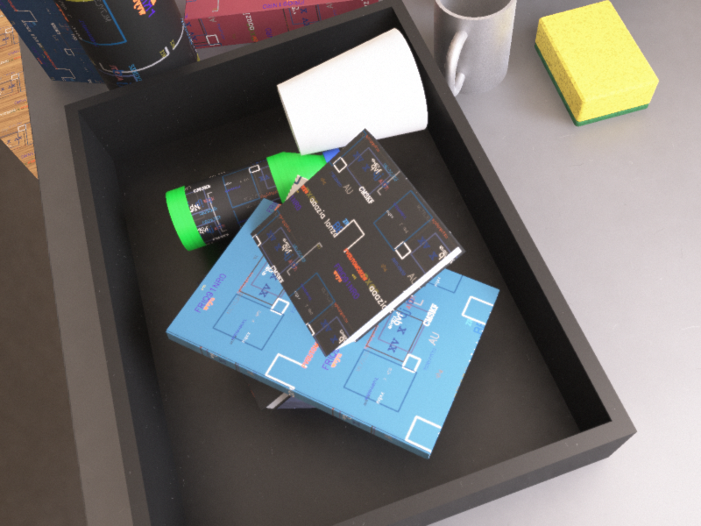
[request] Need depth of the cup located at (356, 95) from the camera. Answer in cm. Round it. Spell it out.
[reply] Fifty centimetres.
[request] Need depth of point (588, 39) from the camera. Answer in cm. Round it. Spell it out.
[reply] Fifty-nine centimetres.
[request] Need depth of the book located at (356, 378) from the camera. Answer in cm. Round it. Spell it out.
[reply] Forty-three centimetres.
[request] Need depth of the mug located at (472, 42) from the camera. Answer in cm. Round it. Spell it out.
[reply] Fifty-six centimetres.
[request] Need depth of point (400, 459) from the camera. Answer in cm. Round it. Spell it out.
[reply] Forty-seven centimetres.
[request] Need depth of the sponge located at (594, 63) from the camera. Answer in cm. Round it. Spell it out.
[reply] Fifty-seven centimetres.
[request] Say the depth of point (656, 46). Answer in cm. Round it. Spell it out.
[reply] Sixty-two centimetres.
